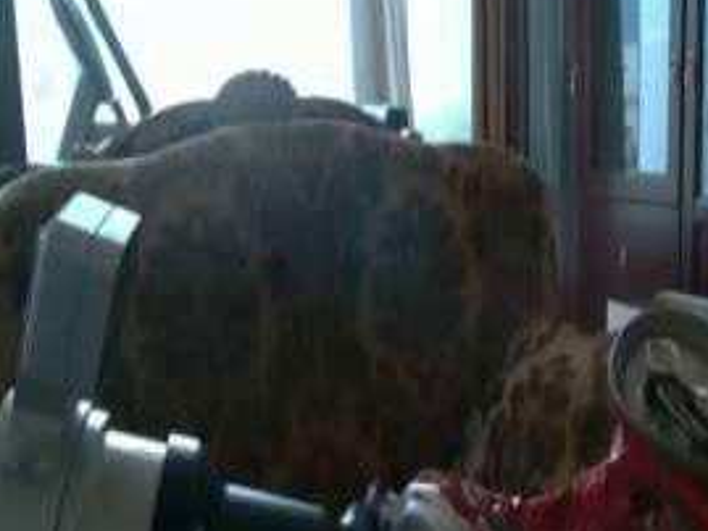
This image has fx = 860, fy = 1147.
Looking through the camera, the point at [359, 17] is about 3.48 m away.
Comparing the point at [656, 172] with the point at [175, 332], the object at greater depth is the point at [656, 172].
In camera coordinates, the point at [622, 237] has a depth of 2.89 m.
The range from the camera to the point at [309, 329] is 1.40 m.
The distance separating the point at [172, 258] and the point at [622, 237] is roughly 1.95 m.
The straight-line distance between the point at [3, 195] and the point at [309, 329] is 0.47 m.
